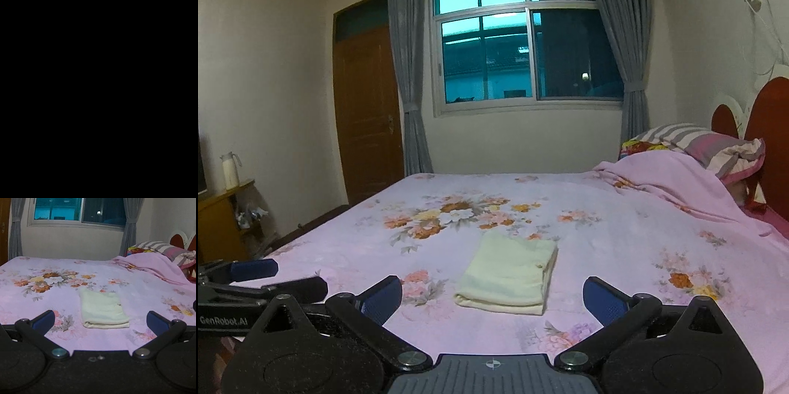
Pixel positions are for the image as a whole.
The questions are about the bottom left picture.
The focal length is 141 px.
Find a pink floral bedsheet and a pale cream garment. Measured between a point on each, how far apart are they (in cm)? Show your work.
Pink floral bedsheet: pixel (10, 293), depth ~ 61.9 cm
Pale cream garment: pixel (103, 310), depth ~ 57.8 cm
Difference in the image plane ~ 48.4 cm
Depth difference = 61.9 - 57.8 = 4.1 cm
Distance = sqrt(difference in the image plane**2 + depth difference**2) = sqrt(48.4**2 + 4.1**2) = 48.6 cm
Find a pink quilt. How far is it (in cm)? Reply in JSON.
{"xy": [152, 265], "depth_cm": 113.4}
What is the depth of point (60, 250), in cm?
209.1
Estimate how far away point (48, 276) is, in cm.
91.5
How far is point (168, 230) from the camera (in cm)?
173.3
